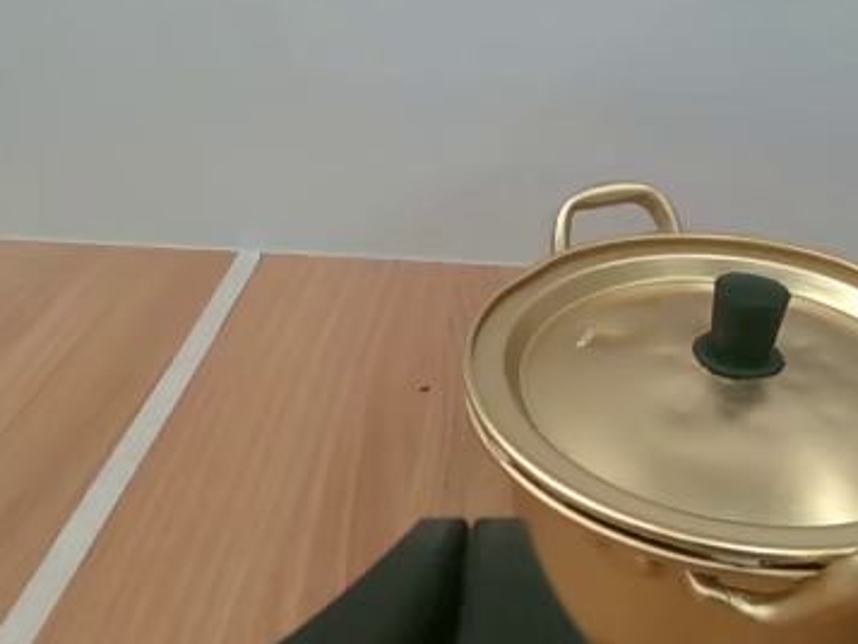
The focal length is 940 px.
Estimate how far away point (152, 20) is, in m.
0.43
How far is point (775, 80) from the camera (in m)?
0.45
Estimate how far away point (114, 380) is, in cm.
39.0
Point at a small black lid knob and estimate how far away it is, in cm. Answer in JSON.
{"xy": [736, 349], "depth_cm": 27.9}
